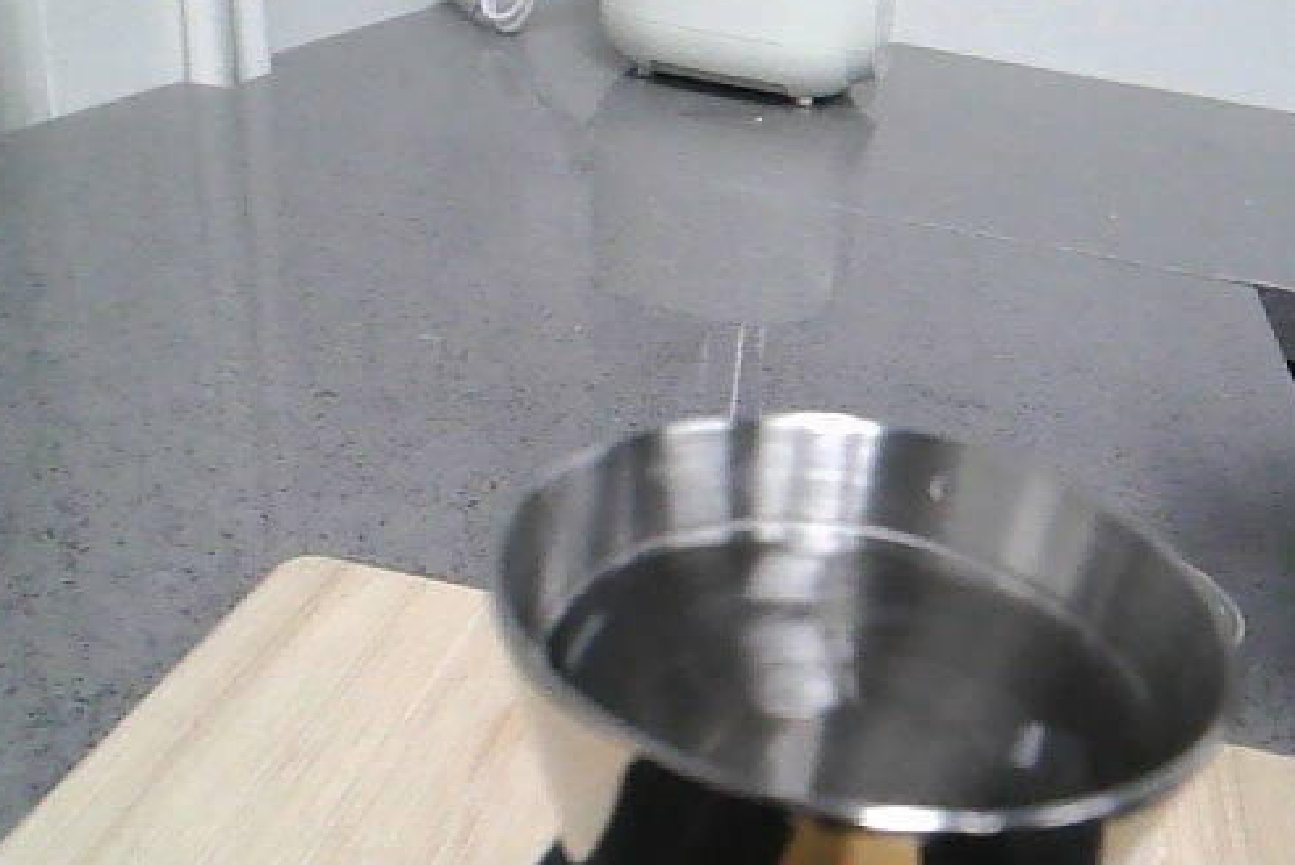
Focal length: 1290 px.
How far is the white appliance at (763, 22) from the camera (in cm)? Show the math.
Real size ≈ 20.6 cm
Endpoints: (602, 22), (889, 22)
Apparent size = 889 - 602 = 287 px
Depth = focal length × real size / apparent size = 1290 × 20.6 / 287 = 92.6 cm
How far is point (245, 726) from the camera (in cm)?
27.3
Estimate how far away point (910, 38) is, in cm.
121.6
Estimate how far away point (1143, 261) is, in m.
0.730
